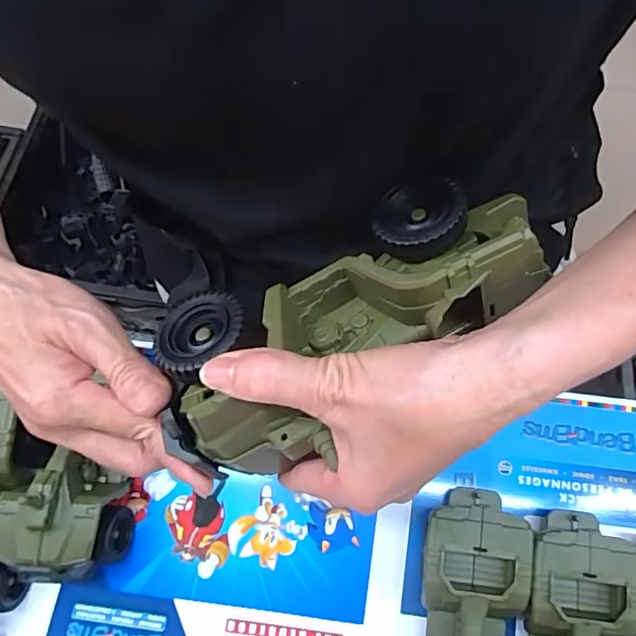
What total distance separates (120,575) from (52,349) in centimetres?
29.8

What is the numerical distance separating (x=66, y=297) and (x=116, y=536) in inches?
10.69

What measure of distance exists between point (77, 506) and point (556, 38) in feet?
1.398

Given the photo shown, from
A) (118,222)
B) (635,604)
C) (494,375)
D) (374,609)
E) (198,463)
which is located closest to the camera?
(494,375)

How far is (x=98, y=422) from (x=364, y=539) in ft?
0.913

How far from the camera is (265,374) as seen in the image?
7.80 inches

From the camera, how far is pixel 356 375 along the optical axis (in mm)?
200

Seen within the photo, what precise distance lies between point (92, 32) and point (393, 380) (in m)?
0.148

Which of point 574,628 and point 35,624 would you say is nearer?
point 574,628

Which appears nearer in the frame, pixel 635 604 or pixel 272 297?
pixel 272 297

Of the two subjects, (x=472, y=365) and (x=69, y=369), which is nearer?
(x=472, y=365)

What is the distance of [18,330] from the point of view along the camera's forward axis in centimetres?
24.3

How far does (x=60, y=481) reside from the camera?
1.376 ft

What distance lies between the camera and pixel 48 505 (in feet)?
1.342

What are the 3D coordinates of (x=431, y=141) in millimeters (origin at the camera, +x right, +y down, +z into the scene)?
(45, -68, 203)

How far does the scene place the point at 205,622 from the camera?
432 mm

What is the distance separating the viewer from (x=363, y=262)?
0.776ft

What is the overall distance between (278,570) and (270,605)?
0.028m

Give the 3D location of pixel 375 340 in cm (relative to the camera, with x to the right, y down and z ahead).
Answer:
(2.9, 1.1, 24.5)

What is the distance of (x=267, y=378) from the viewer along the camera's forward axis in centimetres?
19.8

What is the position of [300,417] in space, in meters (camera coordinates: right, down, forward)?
(-0.006, 0.045, 0.232)

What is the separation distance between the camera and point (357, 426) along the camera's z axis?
201 millimetres

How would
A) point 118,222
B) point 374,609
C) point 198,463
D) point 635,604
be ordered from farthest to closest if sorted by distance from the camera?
point 118,222 > point 374,609 > point 635,604 > point 198,463
